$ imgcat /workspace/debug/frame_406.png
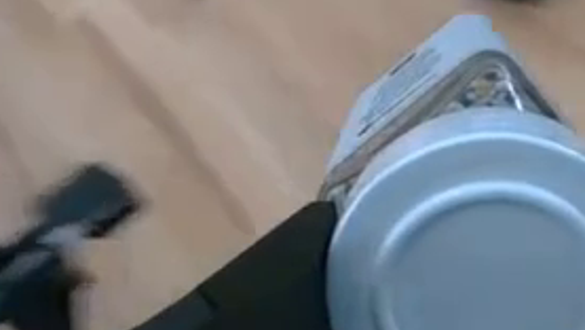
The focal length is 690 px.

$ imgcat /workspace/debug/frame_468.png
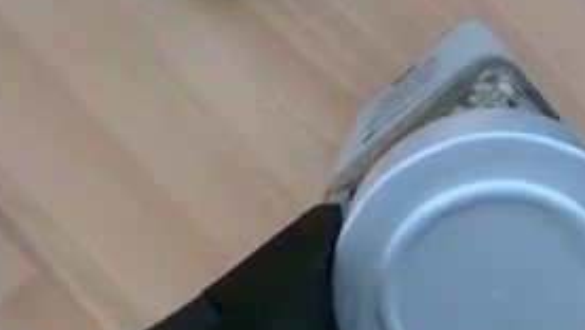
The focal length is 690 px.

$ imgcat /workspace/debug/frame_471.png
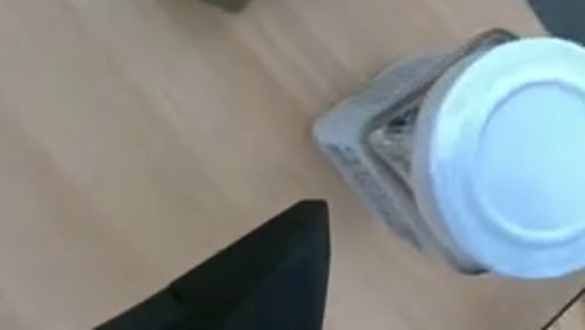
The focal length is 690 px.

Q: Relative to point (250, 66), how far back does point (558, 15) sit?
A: 92.9cm
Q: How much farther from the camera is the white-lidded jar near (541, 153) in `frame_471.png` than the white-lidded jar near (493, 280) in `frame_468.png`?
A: 3.3cm
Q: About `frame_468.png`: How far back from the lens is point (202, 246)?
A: 24.0cm
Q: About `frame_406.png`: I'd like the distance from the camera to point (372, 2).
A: 32.5cm
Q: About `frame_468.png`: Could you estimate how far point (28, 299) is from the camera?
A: 41.9cm
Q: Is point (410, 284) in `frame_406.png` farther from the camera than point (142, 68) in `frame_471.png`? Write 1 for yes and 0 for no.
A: 0
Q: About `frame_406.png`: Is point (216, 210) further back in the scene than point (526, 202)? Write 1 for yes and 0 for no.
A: 1
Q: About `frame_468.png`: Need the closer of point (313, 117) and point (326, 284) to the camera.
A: Point (326, 284)
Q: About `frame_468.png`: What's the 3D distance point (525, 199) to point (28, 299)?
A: 38.4cm
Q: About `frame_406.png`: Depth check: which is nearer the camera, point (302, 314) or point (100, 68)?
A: Point (302, 314)
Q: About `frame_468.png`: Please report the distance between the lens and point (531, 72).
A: 21.6cm
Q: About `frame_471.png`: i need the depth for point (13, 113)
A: 21.0cm
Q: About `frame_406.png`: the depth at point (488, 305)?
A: 8.7cm
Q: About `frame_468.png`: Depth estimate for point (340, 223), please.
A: 9.5cm
